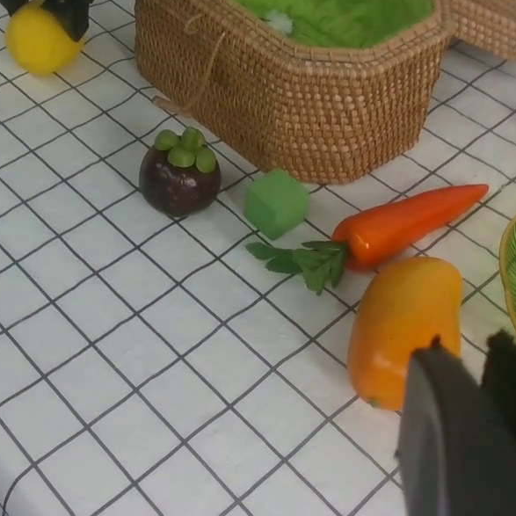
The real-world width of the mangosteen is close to 62 mm.
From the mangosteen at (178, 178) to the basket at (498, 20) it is 308 mm.
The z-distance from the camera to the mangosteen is 597 mm.
